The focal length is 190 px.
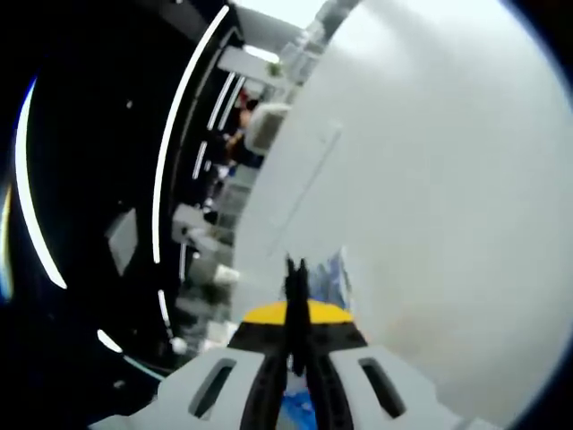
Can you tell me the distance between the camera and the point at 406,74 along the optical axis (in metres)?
0.157

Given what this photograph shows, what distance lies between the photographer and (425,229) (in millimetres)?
117

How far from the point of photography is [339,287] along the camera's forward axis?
15.7 centimetres

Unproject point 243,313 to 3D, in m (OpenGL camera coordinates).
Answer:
(-0.153, -0.285, -0.497)

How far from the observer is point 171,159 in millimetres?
3883

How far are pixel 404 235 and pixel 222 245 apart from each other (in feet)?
11.479

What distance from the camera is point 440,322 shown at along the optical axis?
8.1 centimetres

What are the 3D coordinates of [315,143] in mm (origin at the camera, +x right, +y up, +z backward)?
(42, 148, -359)

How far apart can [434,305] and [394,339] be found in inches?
1.60

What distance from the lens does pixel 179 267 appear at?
13.732 ft

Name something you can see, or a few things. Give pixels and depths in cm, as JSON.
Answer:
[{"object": "table", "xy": [429, 178], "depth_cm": 12.2}, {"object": "wrapper", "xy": [334, 272], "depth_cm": 17.6}]

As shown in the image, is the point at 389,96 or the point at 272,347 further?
the point at 389,96

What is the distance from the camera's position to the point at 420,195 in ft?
0.421

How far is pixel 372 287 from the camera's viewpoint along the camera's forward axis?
0.148m

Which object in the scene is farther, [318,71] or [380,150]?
[318,71]

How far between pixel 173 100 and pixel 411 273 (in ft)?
14.430

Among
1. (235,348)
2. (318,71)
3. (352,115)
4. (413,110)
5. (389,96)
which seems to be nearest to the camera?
(235,348)

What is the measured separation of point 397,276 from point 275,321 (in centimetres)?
10.0
